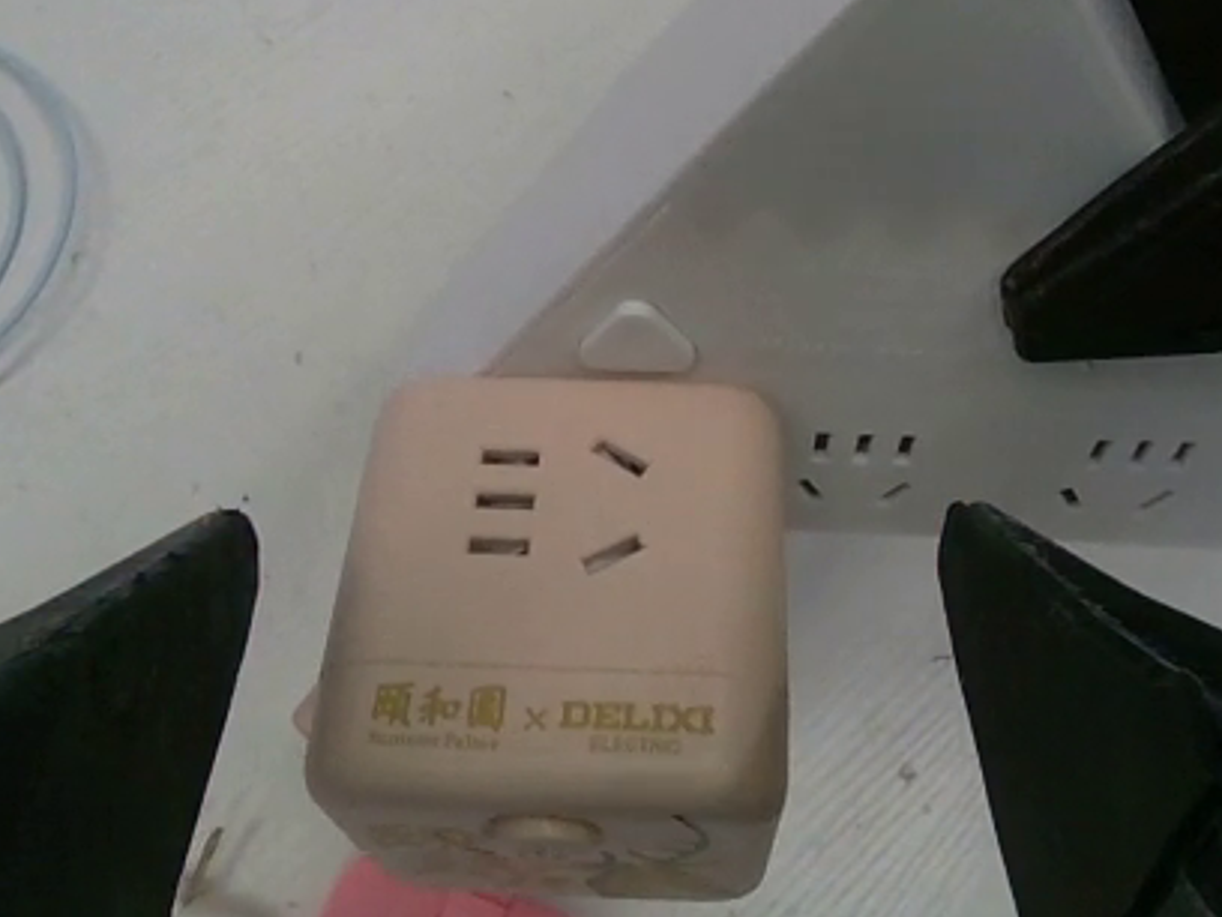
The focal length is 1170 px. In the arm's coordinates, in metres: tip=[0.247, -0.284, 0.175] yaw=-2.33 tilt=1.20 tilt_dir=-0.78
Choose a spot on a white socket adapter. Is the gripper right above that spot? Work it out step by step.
White socket adapter: at (789, 211)
Spot straight below the gripper: (601, 526)
Gap right in the picture ≈ 0.021 m
Gap up in the picture ≈ 0.032 m
Picture right, in the arm's axes = (cos(yaw), sin(yaw)) = (cos(-2.33), sin(-2.33)) = (-0.688, -0.725)
Picture up, in the arm's axes = (-sin(yaw), cos(yaw)) = (0.725, -0.688)
Move = gap right · picture right + gap up · picture up = 0.021 · (-0.688, -0.725) + 0.032 · (0.725, -0.688) = (0.009, -0.037) m
New position = tip + move = (0.247, -0.284) + (0.009, -0.037) = (0.256, -0.321) m
Length of the move = √(0.009² + (-0.037)²) = 0.038 m
Lined up (within 0.02 m)? 0.038 ≥ 0.02, so no
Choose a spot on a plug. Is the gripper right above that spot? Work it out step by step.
Plug: at (549, 714)
Spot straight below the gripper: (601, 526)
Gap right in the picture ≈ -0.006 m
Gap up in the picture ≈ -0.023 m
Picture right, in the arm's axes = (cos(yaw), sin(yaw)) = (cos(-2.33), sin(-2.33)) = (-0.688, -0.725)
Picture up, in the arm's axes = (-sin(yaw), cos(yaw)) = (0.725, -0.688)
Move = gap right · picture right + gap up · picture up = -0.006 · (-0.688, -0.725) + (-0.023) · (0.725, -0.688) = (-0.013, 0.020) m
New position = tip + move = (0.247, -0.284) + (-0.013, 0.020) = (0.234, -0.264) m
Length of the move = √((-0.013)² + 0.020²) = 0.024 m
Lined up (within 0.02 m)? 0.024 ≥ 0.02, so no
